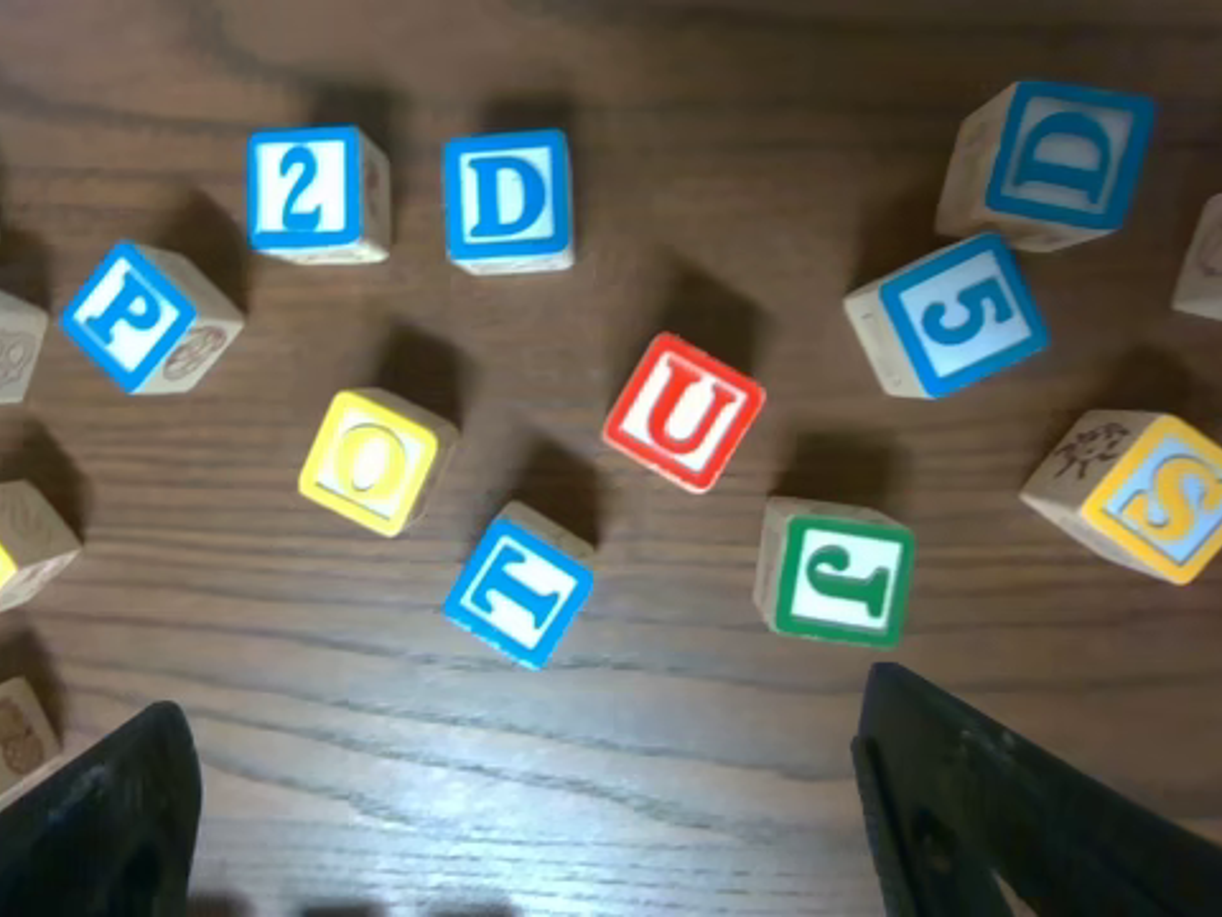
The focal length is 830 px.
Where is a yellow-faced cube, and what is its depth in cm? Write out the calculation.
Position in the image: (385, 441)
Edges: (347, 515), (404, 401)
Size in the image = sqrt((404 - 347)^2 + (515 - 401)^2) = 127 px
Actual size: about 3.3 cm
Distance from the camera = focal length * actual size / size in the image = 830 * 3.3 / 127 = 21.6 cm
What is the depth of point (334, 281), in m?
0.24
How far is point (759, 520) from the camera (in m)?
0.23
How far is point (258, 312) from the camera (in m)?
0.24
